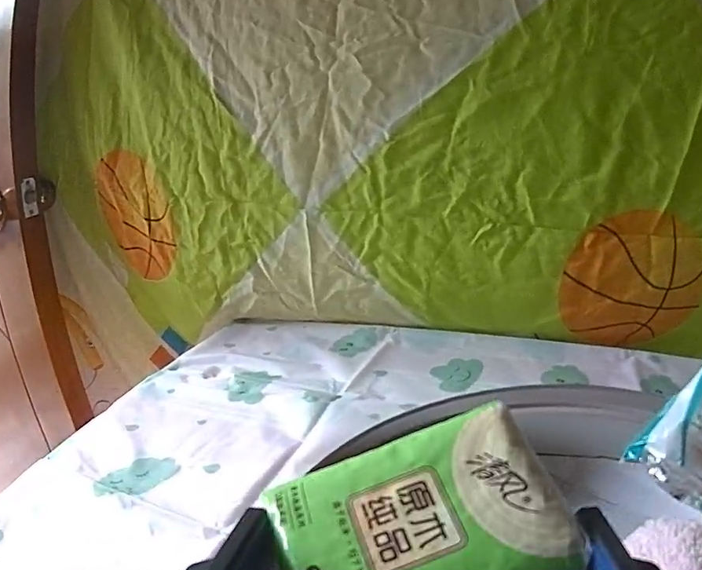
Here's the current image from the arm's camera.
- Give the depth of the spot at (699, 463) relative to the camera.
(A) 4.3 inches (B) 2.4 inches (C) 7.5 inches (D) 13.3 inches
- A
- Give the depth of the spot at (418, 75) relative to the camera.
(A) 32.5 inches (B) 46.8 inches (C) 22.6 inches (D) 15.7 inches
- D
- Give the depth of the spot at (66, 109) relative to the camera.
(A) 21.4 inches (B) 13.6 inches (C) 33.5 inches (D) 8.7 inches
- A
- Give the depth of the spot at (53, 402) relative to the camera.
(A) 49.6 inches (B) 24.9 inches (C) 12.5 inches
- B
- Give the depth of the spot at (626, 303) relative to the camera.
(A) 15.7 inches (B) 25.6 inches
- A
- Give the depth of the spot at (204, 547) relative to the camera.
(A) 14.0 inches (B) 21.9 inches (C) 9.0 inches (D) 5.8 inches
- C
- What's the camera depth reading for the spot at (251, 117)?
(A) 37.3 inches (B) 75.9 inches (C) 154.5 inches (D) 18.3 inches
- D
